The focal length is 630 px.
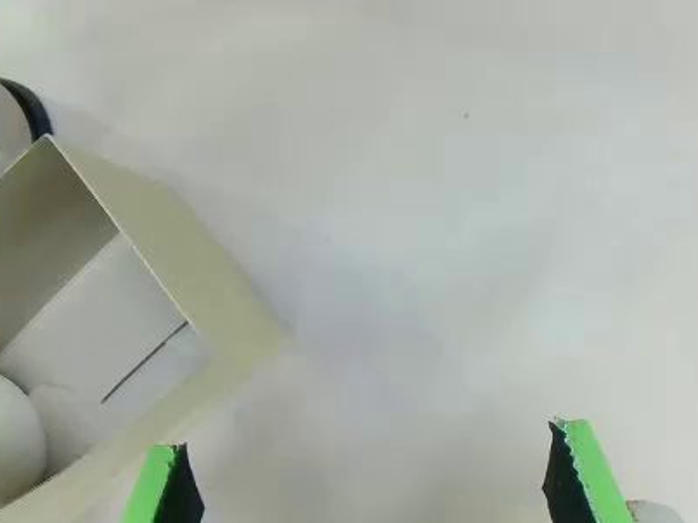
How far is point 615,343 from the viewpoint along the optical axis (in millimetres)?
226

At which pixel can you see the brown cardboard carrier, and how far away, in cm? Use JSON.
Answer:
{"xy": [92, 274], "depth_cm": 26.0}

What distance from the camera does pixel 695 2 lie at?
0.231 meters

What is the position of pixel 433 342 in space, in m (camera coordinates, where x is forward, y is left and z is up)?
(0.237, -0.032, -0.031)

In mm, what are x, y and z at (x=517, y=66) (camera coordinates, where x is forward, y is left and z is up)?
(242, -68, 80)

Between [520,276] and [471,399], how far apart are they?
51 mm

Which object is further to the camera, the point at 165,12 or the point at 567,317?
the point at 165,12

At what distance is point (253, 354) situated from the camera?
203 millimetres

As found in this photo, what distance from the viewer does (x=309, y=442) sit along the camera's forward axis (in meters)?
0.241

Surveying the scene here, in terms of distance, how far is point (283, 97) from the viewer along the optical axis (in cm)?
25.6

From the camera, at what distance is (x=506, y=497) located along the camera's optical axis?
0.227 metres

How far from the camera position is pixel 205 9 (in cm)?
26.5

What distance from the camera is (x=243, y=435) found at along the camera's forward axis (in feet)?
0.805

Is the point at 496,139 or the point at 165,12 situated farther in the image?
the point at 165,12

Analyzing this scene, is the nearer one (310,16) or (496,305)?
(496,305)

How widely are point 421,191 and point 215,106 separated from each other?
96 millimetres

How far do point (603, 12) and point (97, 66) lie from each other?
22.9 cm

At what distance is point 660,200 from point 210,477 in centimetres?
21.5
